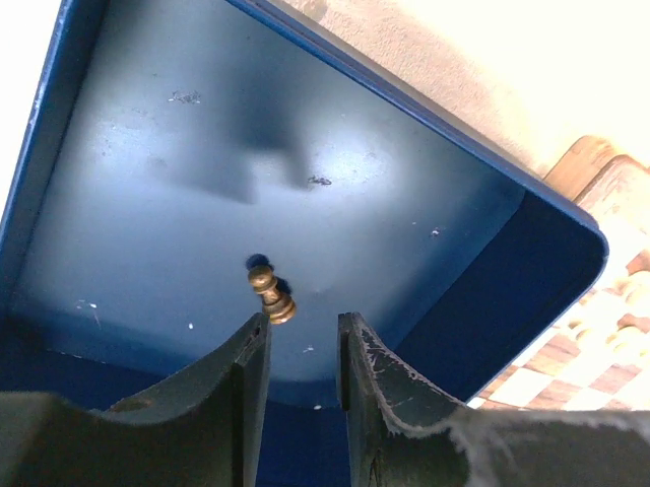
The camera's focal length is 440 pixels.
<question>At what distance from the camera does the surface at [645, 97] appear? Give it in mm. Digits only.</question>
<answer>185</answer>
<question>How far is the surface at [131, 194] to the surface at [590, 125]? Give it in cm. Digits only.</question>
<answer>19.5</answer>
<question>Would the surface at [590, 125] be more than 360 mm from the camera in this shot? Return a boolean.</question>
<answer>false</answer>
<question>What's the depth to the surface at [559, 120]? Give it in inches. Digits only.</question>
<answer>7.3</answer>
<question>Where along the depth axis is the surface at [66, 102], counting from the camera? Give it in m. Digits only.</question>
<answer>0.127</answer>
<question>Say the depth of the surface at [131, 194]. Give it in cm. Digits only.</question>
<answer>16.9</answer>
